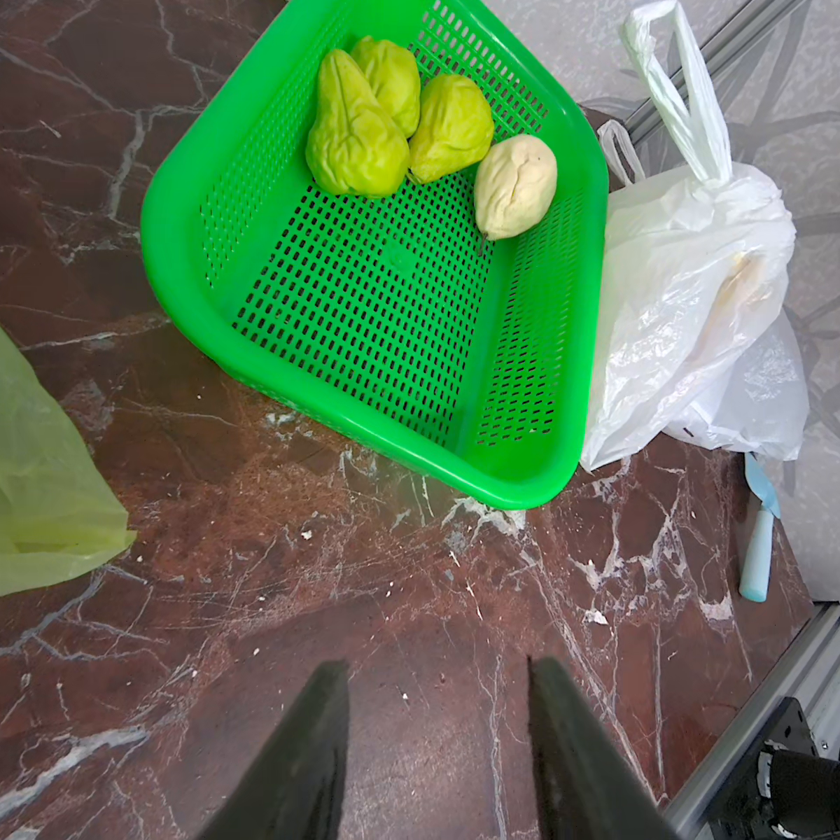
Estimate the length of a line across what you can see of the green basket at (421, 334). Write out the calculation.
True size ≈ 27.5 cm
Edge pixels: (204, 111), (596, 313)
Apparent size = √((596 − 204)² + (313 − 111)²) = 441 px
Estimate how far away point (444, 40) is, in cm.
40.6
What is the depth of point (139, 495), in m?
0.252
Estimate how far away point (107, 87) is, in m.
0.304
